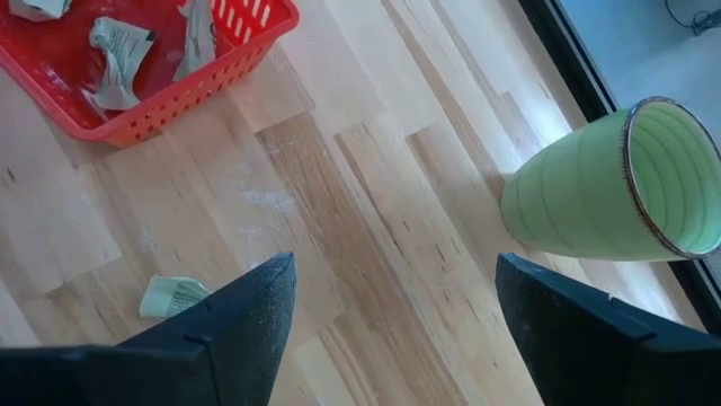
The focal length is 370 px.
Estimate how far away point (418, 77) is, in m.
0.273
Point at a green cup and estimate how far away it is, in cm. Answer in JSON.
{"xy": [612, 197], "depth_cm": 18.2}
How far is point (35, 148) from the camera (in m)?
0.176
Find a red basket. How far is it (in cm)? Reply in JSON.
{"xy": [51, 61], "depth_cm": 18.2}
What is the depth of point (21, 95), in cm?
17.9
